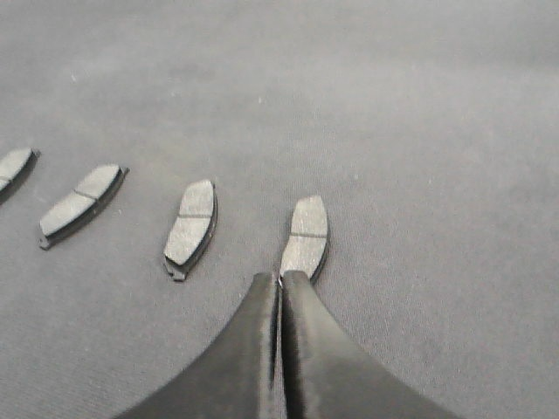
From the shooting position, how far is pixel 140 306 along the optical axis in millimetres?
357

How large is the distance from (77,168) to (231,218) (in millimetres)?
197

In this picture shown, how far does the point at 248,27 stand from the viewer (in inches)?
27.74

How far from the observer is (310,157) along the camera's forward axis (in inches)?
18.57

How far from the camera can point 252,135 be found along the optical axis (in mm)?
505

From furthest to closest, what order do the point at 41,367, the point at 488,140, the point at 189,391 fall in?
the point at 488,140 → the point at 41,367 → the point at 189,391

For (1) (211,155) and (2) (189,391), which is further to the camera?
(1) (211,155)

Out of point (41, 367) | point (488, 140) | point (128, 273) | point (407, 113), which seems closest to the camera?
point (41, 367)

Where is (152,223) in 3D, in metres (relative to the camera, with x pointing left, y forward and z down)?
(0.123, 0.420, 0.028)

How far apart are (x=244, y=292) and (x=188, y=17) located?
567 mm

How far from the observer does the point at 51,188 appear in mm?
464

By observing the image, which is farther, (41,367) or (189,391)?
(41,367)

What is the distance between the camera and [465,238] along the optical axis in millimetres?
383

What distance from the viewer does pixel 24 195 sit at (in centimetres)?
46.0

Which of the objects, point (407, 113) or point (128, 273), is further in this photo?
point (407, 113)

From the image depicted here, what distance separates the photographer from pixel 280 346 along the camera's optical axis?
0.350 feet

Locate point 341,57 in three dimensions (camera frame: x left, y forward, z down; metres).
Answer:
(-0.089, 0.621, -0.197)

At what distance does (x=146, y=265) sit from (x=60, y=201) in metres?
0.138

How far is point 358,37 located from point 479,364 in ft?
1.649

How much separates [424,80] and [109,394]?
0.494m

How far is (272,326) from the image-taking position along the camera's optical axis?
3.72 inches

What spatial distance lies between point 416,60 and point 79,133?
1.477 ft

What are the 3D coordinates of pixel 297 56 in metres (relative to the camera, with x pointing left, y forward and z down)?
(-0.026, 0.630, -0.201)
